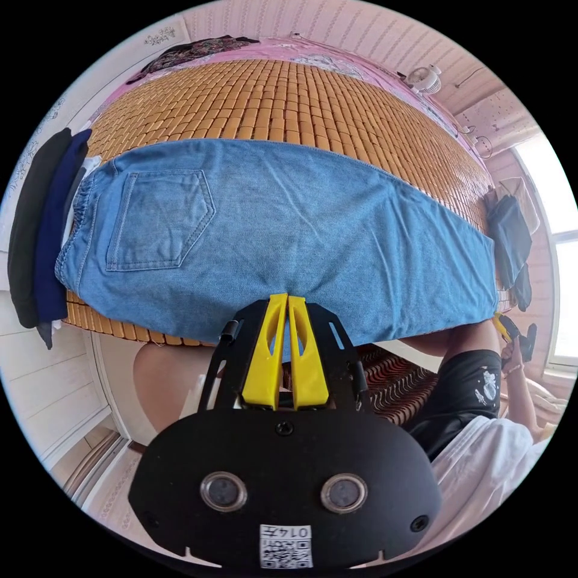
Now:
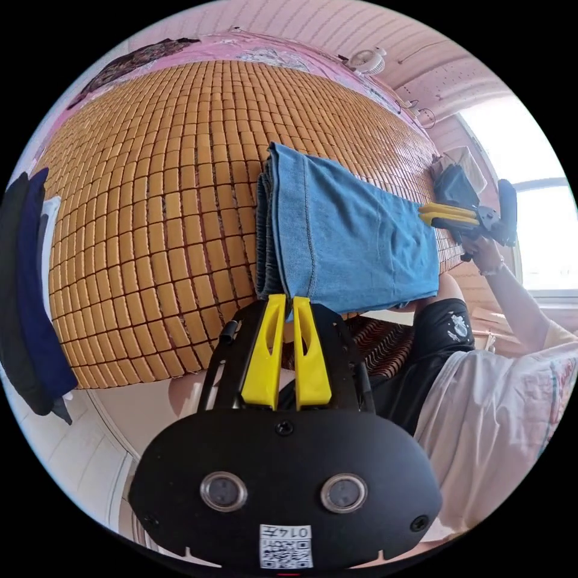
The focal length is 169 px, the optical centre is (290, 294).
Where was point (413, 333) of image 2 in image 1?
[435, 382]
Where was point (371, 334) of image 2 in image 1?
[387, 371]
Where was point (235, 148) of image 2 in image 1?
[261, 131]
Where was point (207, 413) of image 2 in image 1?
on the gripper
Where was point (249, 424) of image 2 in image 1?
on the gripper
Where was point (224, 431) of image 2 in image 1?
on the gripper
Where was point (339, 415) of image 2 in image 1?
on the gripper
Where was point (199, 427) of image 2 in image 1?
on the gripper
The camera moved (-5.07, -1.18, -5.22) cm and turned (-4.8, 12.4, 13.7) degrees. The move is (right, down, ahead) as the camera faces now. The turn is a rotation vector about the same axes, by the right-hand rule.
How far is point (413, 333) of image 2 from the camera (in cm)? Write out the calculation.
Same point in image 1: (435, 382)
Lens distortion: too large to triangulate
Estimated depth ≈ 38.5 cm
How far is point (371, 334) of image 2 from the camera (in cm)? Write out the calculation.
Same point in image 1: (387, 371)
Lens distortion: too large to triangulate
Estimated depth ≈ 47.9 cm
